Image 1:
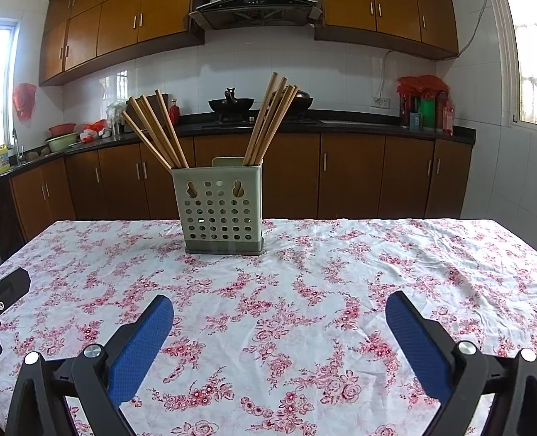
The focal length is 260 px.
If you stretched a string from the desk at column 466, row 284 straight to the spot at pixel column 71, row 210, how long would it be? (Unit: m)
2.35

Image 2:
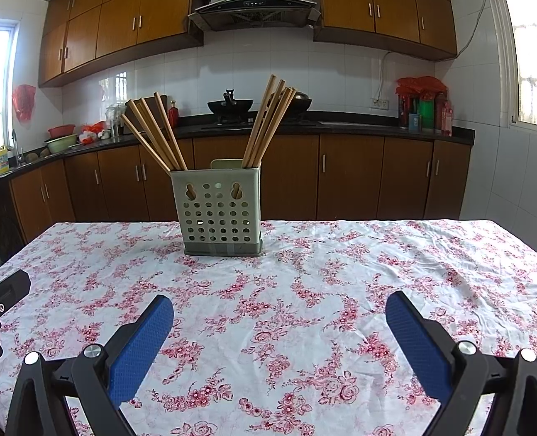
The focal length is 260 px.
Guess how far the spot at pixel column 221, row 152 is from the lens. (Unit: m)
1.50

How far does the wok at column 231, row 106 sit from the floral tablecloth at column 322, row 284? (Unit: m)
1.48

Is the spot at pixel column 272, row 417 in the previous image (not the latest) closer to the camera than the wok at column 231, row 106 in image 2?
yep

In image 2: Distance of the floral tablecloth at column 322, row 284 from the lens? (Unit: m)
0.34

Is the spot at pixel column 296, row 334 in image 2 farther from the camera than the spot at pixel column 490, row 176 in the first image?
nope

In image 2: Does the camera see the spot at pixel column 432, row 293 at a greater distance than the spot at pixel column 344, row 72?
nope

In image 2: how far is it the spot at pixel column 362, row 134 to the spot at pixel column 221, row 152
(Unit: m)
0.86

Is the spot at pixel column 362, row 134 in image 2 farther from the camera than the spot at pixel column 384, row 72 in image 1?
nope

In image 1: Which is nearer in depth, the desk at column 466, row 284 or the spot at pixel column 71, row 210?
desk at column 466, row 284

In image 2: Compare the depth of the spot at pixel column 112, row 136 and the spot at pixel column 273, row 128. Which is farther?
spot at pixel column 112, row 136

